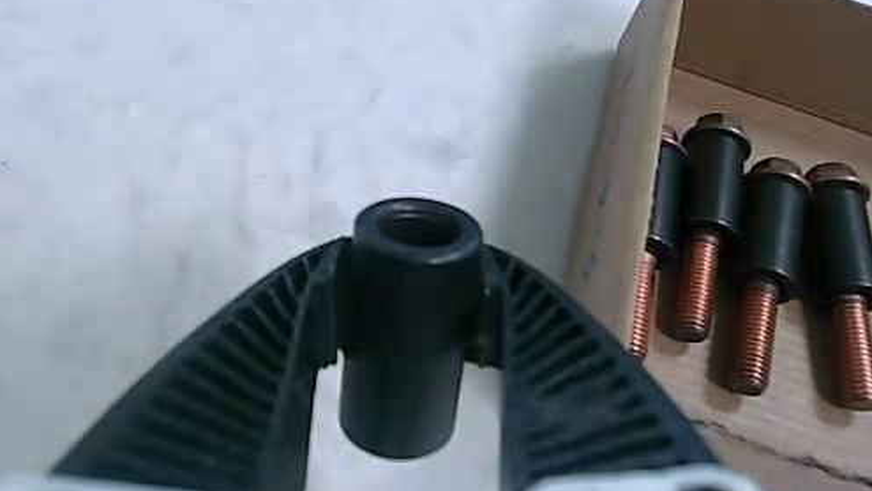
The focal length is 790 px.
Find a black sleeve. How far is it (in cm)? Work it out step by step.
Position in the image: (408, 331)
Edges: (401, 457), (421, 198)
Apparent size = √((421 - 401)² + (457 - 198)²) = 260 px
Actual size ≈ 4.3 cm
Distance = focal length × actual size / apparent size = 790 × 4.3 / 260 = 13.1 cm
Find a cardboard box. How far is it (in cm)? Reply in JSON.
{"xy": [634, 165], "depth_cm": 19.3}
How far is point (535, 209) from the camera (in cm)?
23.6
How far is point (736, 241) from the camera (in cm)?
22.8
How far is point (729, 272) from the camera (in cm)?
22.9
